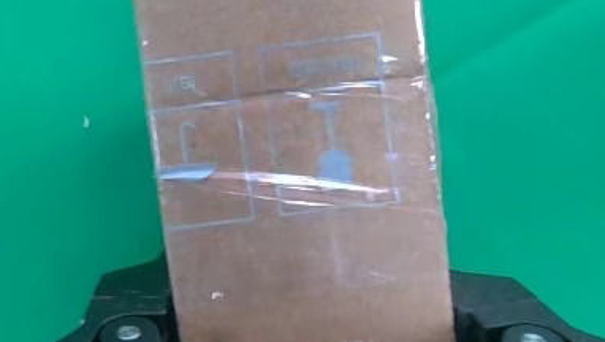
**I need to know: is the point at (175, 212) nearer the camera than the point at (597, 184) is?
Options: No | Yes**
Yes

**I need to know: is the point at (296, 255) nearer the camera than the point at (548, 87) is?
Options: No | Yes**
Yes

**I need to know: is the point at (352, 212) nearer the camera than the point at (585, 116) is?
Options: No | Yes**
Yes

**Less than 300 millimetres between the lens and the point at (287, 149)?
Options: No | Yes**
Yes

**Any idea how far the point at (597, 184) is from the point at (548, 87)?
Options: 62 millimetres | 42 millimetres | 29 millimetres**
62 millimetres

